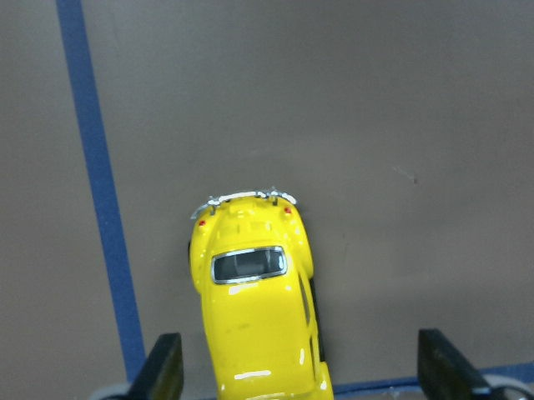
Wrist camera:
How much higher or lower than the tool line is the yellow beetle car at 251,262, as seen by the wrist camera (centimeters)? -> 4.0 cm up
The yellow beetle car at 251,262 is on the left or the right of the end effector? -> left
